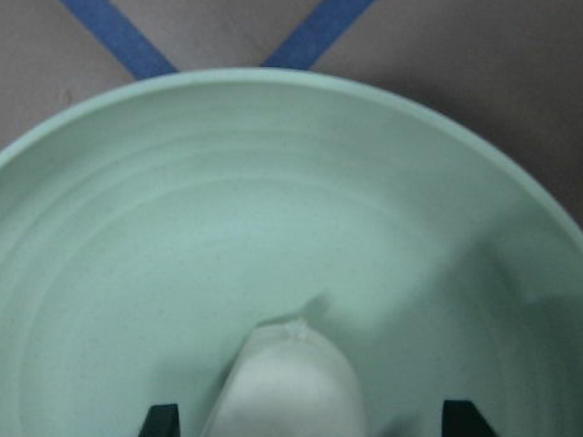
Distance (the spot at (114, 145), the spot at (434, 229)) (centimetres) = 8.5
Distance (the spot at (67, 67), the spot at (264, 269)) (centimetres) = 7.9
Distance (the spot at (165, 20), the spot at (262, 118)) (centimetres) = 4.3
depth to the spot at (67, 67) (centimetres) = 16.1
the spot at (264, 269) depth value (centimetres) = 16.4
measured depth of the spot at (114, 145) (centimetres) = 14.6
